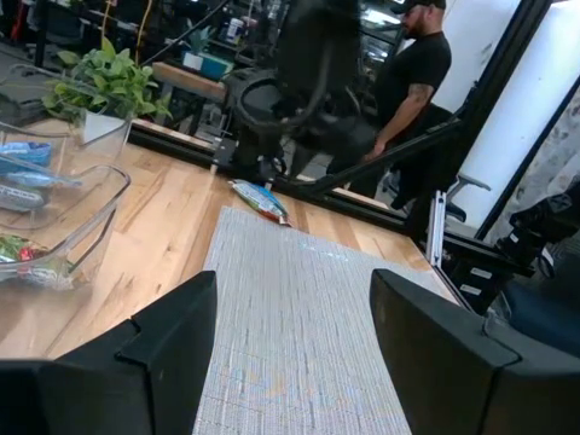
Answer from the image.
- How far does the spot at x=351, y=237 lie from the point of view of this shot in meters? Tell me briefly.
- Roughly 0.685 meters.
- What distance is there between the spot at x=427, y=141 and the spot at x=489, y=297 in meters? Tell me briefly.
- Somewhere around 0.402 meters.
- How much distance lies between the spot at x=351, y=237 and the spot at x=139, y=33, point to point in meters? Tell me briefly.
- Approximately 3.620 meters.
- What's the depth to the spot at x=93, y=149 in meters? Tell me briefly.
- I'd estimate 0.590 meters.
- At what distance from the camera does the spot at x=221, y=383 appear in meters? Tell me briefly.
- Looks like 0.294 meters.
